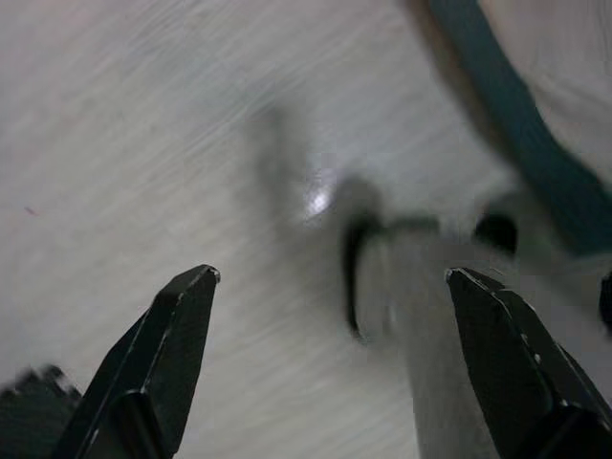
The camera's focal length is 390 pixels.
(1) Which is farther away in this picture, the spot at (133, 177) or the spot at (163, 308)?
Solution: The spot at (133, 177).
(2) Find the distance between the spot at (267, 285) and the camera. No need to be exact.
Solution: Roughly 59 centimetres.
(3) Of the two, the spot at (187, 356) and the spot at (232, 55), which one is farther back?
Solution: The spot at (232, 55).
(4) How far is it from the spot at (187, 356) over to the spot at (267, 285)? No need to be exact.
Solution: Roughly 51 centimetres.
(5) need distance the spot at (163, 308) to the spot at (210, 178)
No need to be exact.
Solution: Roughly 51 centimetres.
